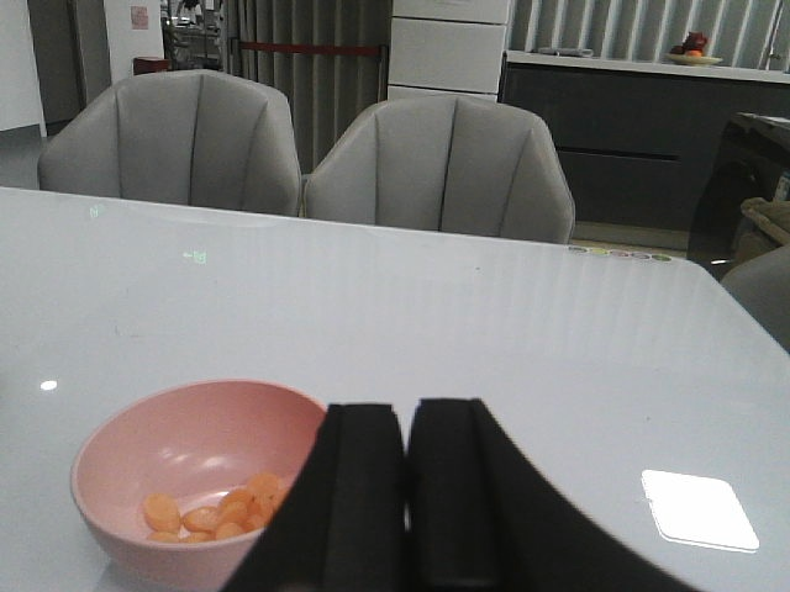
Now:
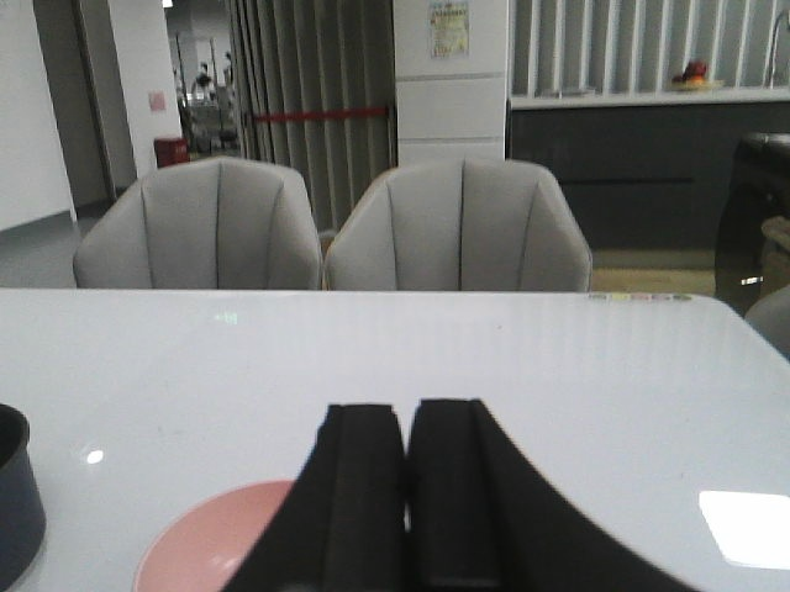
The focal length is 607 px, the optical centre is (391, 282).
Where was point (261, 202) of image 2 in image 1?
[242, 121]
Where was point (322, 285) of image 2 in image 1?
[300, 215]
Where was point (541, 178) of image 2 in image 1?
[534, 125]
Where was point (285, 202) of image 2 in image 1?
[268, 124]
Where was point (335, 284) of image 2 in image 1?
[313, 214]
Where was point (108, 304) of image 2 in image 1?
[71, 206]
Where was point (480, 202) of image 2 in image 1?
[469, 145]
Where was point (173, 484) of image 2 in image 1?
[128, 383]
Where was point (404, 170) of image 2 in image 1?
[394, 104]
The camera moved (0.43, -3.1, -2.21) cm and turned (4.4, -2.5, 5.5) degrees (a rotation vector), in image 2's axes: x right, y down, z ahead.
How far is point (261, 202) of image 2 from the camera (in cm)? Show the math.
In image 1: (242, 121)
Lens distortion: small
Without the rotation = (242, 121) rotated by (-4.4, 2.5, -5.5) degrees = (260, 185)
Disparity in y = 185 - 202 = -17 px
Pixels from centre = 185 - 282 = -97 px
Depth = (focal length * move down - pixels from centre * move ahead) / disparity = (607 * (-3.1) - (-97) * (-2.21)) / (-17) = (-1881.7 - 214.37) / (-17) = -2096.07 / (-17) = 123.3 cm
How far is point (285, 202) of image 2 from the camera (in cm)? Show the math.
In image 1: (268, 124)
Lens distortion: small
Without the rotation = (268, 124) rotated by (-4.4, 2.5, -5.5) degrees = (285, 185)
Disparity in y = 185 - 202 = -17 px
Pixels from centre = 185 - 282 = -97 px
Depth = (focal length * move down - pixels from centre * move ahead) / disparity = (607 * (-3.1) - (-97) * (-2.21)) / (-17) = (-1881.7 - 214.37) / (-17) = -2096.07 / (-17) = 123.3 cm
